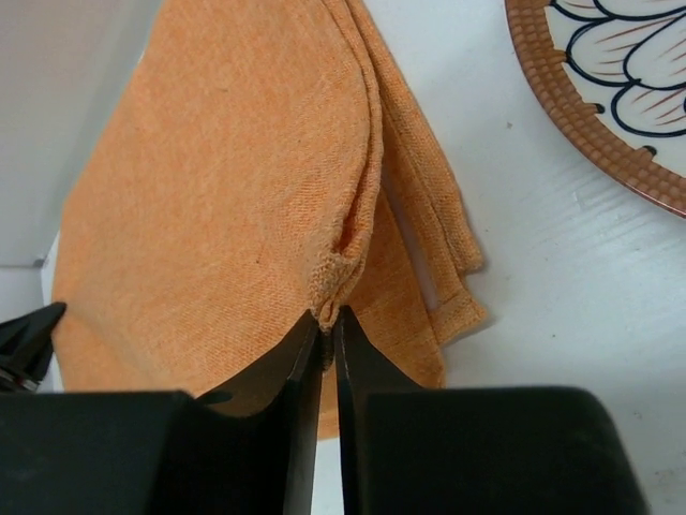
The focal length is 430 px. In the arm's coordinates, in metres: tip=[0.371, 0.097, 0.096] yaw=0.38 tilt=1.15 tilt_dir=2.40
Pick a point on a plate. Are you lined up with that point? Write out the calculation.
Plate: at (604, 61)
Where the gripper would land if lowered straight down: (426, 310)
Error right in the image ≈ 0.077 m
Error up in the image ≈ 0.085 m
Image right, in the arm's axes = (cos(yaw), sin(yaw)) = (cos(0.38), sin(0.38)) = (0.929, 0.371)
Image up, in the arm's axes = (-sin(yaw), cos(yaw)) = (-0.371, 0.929)
Move = error right × image right + error up × image up = 0.077 × (0.929, 0.371) + 0.085 × (-0.371, 0.929) = (0.040, 0.108) m
New position = tip + move = (0.371, 0.097) + (0.040, 0.108) = (0.411, 0.205) m
Distance to move = √(0.040² + 0.108²) = 0.115 m
Lined up (within 0.02 m)? 0.115 ≥ 0.02, so no
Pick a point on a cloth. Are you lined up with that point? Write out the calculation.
Cloth: at (229, 209)
Where the gripper would land if lowered straight down: (426, 310)
Error right in the image ≈ -0.157 m
Error up in the image ≈ 0.069 m
Image right, in the arm's axes = (cos(yaw), sin(yaw)) = (cos(0.38), sin(0.38)) = (0.929, 0.371)
Image up, in the arm's axes = (-sin(yaw), cos(yaw)) = (-0.371, 0.929)
Move = error right × image right + error up × image up = -0.157 × (0.929, 0.371) + 0.069 × (-0.371, 0.929) = (-0.171, 0.006) m
New position = tip + move = (0.371, 0.097) + (-0.171, 0.006) = (0.200, 0.103) m
Distance to move = √((-0.171)² + 0.006²) = 0.171 m
Lined up (within 0.02 m)? 0.171 ≥ 0.02, so no
